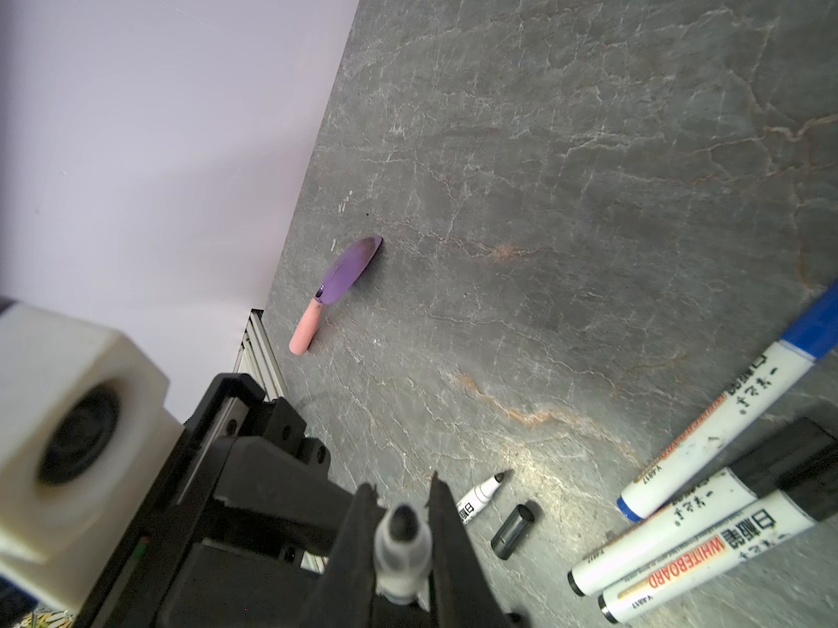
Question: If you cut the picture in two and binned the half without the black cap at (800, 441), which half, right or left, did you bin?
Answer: left

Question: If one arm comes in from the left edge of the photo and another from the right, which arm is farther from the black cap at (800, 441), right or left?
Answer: left

